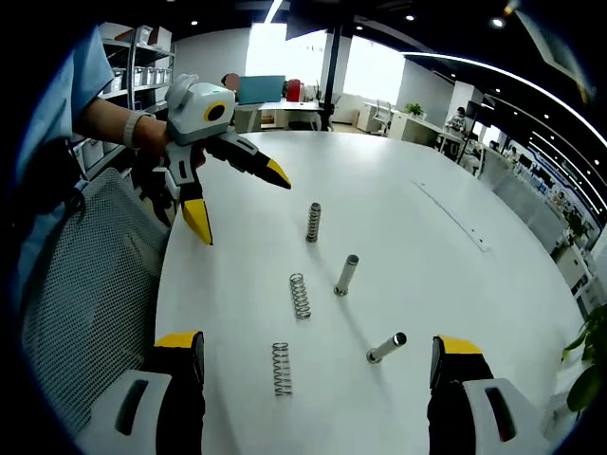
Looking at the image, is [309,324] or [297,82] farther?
[297,82]

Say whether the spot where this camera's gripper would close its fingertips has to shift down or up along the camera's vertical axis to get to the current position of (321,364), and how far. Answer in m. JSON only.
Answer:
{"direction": "down", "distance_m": 0.057}

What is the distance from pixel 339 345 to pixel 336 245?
5.68 inches

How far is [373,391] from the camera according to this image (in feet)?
0.484

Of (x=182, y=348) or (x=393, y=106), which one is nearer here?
(x=182, y=348)

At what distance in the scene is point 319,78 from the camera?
2.914 metres

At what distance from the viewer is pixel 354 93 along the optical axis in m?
3.354

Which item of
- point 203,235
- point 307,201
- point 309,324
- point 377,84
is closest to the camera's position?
point 203,235

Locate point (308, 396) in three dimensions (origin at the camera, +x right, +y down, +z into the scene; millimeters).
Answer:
(-3, 142, 143)

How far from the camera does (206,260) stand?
0.241 meters

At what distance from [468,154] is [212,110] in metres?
3.815

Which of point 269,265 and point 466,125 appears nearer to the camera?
point 269,265

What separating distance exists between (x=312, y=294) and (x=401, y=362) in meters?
0.129

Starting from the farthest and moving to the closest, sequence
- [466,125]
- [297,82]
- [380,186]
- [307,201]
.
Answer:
1. [466,125]
2. [297,82]
3. [380,186]
4. [307,201]

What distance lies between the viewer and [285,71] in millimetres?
2796

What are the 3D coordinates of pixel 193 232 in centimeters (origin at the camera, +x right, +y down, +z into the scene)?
(-18.5, -1.3, 27.3)

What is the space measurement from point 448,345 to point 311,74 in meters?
4.251

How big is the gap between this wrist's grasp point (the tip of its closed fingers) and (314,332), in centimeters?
7.4

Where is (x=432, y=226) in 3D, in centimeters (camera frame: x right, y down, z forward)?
(24.4, -3.0, 35.5)

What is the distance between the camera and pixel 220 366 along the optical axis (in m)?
0.151

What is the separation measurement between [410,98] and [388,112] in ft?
3.925

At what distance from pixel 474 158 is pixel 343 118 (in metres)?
2.797

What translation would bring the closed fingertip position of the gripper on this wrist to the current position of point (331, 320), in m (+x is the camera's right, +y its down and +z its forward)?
(0.017, 0.024, 0.078)

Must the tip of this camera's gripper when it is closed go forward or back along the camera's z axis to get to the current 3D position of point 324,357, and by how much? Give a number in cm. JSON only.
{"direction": "forward", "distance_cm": 4.7}

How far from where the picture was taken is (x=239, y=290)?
21.7 cm

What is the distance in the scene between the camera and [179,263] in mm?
230

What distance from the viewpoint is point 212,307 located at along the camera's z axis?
7.71 inches
